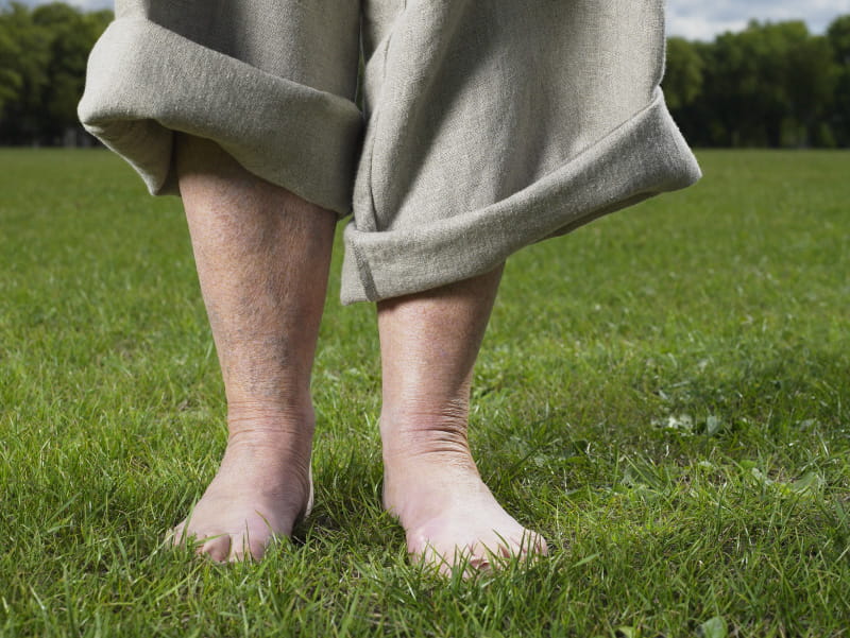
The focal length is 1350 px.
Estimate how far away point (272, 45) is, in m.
1.123
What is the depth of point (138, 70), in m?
1.062
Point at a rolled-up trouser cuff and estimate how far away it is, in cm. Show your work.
Position in the image: (523, 212)
Edge pixels: (341, 295), (685, 145)
Apparent size = √((685 - 341)² + (295 - 145)²) = 375 px
Actual size ≈ 31.0 cm
Depth = focal length × actual size / apparent size = 1350 × 31.0 / 375 = 111.6 cm
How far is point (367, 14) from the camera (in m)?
1.176
